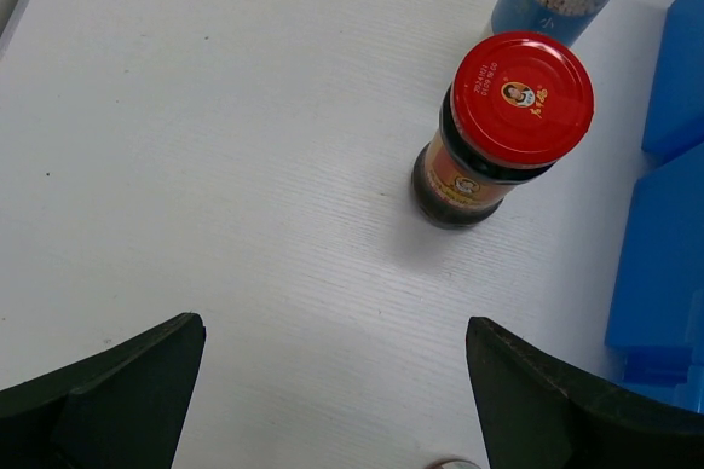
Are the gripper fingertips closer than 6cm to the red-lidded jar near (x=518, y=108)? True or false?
false
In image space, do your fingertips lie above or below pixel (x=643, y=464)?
above
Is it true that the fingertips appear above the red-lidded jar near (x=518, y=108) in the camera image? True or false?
false
